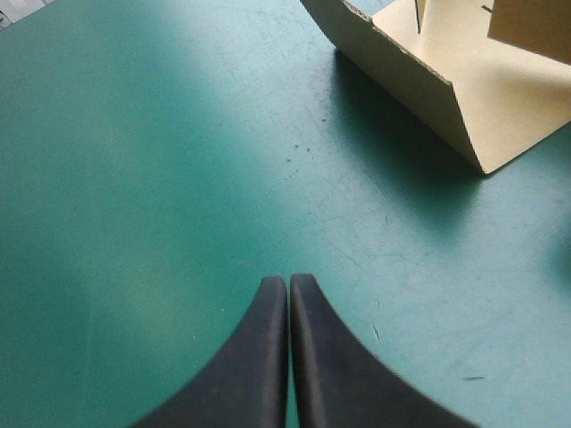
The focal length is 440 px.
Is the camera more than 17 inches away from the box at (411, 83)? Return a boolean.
false
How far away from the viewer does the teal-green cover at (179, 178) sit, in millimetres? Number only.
364
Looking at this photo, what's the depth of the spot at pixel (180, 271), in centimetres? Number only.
31.7
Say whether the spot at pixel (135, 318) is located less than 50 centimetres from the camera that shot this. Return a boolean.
true
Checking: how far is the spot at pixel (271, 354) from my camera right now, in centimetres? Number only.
8.1
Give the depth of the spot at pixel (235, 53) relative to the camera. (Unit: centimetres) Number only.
42.5
